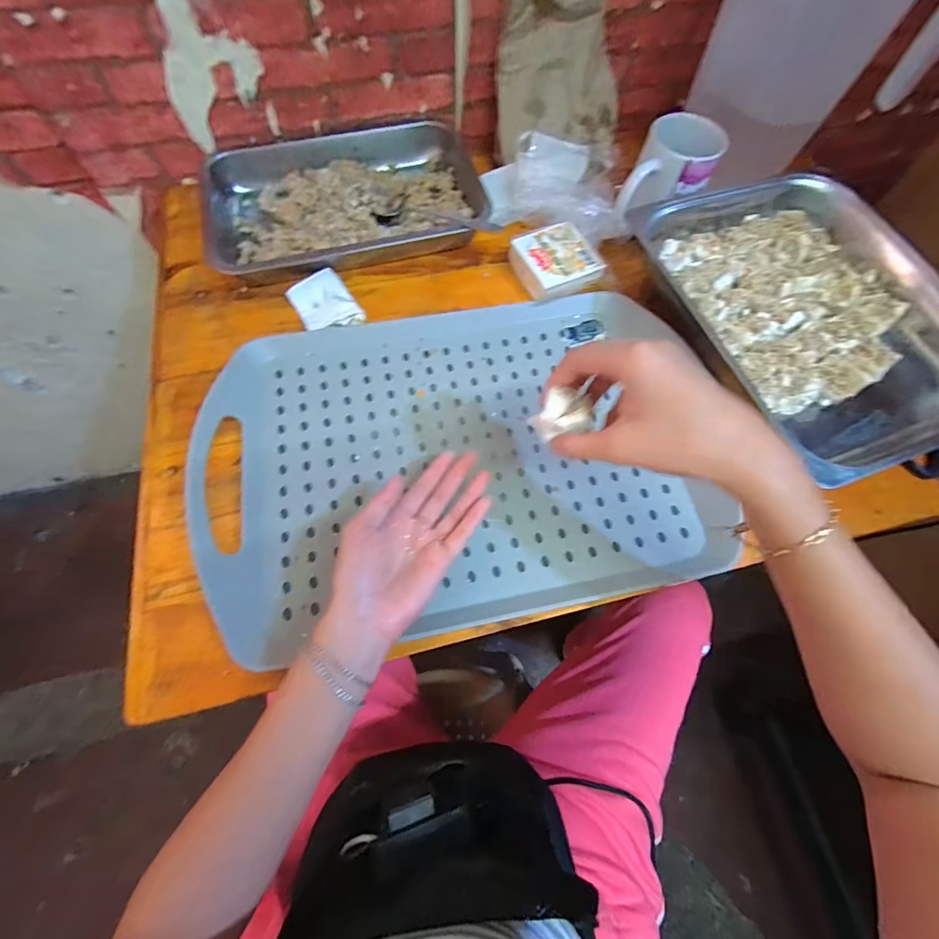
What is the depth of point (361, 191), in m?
0.47
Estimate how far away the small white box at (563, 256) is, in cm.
46.3
